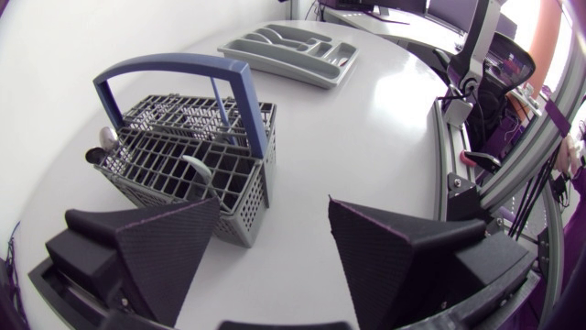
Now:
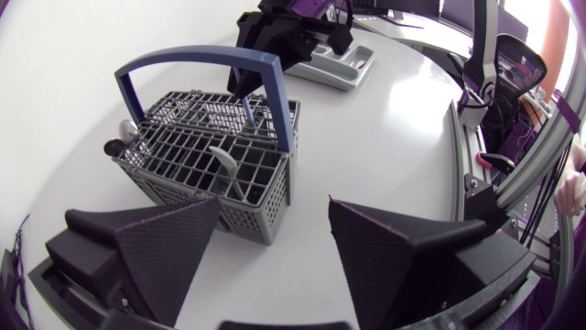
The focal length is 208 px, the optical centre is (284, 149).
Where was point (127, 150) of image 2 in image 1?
[108, 157]
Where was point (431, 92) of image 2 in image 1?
[416, 88]
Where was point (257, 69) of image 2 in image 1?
[226, 77]
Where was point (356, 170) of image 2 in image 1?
[337, 171]
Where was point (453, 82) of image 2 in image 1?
[438, 78]
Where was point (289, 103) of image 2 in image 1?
[265, 106]
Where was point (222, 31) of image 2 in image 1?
[205, 30]
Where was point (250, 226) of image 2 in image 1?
[228, 231]
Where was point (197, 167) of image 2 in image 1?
[173, 174]
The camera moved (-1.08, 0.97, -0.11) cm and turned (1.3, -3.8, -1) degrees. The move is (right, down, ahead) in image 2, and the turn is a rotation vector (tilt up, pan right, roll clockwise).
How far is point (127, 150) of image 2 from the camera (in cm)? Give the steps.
In image 1: (108, 157)
Lens distortion: too large to triangulate
Estimated depth ≈ 20.7 cm
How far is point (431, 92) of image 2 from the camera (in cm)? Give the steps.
In image 1: (416, 88)
Lens distortion: too large to triangulate
Estimated depth ≈ 48.9 cm
